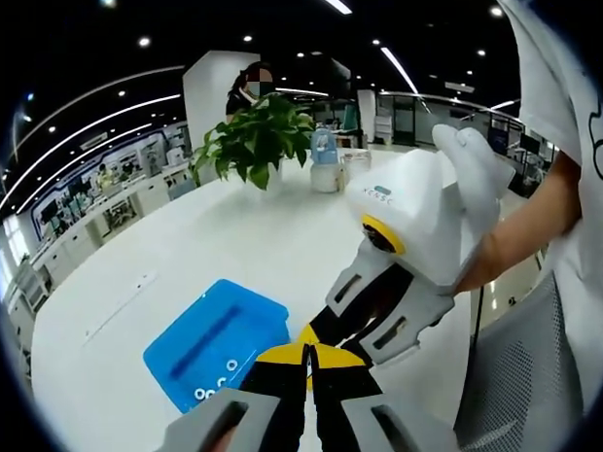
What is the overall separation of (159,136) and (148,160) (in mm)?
1958

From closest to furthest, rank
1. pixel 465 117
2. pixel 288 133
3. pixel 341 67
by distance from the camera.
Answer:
pixel 288 133, pixel 341 67, pixel 465 117

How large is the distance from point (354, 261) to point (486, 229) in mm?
104

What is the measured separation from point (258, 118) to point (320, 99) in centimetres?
504.5

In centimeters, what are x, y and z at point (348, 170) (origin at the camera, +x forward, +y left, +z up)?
(59.3, -14.0, 16.8)

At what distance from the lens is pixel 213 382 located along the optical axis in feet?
0.593

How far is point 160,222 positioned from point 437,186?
33.57 inches

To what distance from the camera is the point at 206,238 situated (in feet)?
1.645

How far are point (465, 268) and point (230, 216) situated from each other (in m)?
0.605

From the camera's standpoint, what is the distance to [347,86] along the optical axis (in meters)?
1.667

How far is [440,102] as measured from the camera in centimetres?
375.7

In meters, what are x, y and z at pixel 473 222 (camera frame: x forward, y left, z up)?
(0.069, -0.077, 0.004)

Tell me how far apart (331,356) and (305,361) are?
0.013 metres

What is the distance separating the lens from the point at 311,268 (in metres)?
0.358

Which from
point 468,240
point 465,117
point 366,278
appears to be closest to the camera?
point 468,240

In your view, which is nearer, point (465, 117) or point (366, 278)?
point (366, 278)

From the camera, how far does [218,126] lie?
0.530 metres

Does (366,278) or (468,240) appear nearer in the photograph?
(468,240)

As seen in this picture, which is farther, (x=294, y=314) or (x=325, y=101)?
(x=325, y=101)

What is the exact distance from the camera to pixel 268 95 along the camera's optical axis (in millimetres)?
500

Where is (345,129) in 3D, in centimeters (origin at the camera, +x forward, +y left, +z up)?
(170.7, -39.3, 88.9)

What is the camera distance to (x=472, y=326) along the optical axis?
191 millimetres

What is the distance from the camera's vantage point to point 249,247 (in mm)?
440
